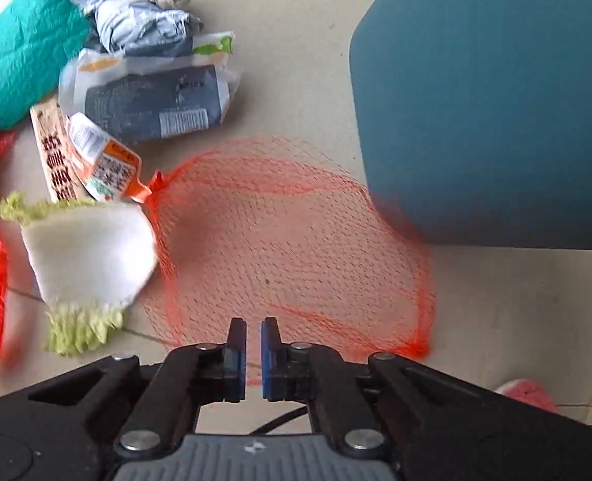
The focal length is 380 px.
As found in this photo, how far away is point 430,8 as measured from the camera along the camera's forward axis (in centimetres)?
15.6

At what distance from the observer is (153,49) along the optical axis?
197 millimetres

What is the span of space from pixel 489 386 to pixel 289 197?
0.887 ft

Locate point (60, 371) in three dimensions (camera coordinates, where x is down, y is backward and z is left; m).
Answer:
(0.096, -0.223, 0.165)

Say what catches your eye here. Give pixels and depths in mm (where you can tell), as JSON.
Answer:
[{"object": "teal paper", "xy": [17, 54], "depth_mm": 184}, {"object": "red mesh net", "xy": [287, 243]}]

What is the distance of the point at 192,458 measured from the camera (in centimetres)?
5.4

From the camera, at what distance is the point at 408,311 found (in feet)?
0.982

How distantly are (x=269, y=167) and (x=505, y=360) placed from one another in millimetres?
299

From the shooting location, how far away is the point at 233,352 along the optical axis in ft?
0.342

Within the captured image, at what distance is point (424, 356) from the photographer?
302mm

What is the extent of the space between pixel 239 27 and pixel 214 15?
0.023 m

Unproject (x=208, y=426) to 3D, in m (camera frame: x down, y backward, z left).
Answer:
(0.137, -0.251, 0.061)

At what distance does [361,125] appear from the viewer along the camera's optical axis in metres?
0.274

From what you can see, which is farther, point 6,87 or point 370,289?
point 370,289

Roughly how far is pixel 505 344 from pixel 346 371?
12.73 inches

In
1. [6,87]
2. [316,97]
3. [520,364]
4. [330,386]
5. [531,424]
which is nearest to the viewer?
[531,424]

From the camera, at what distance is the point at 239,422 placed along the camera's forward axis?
25.7 cm

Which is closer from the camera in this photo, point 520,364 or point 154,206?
point 154,206
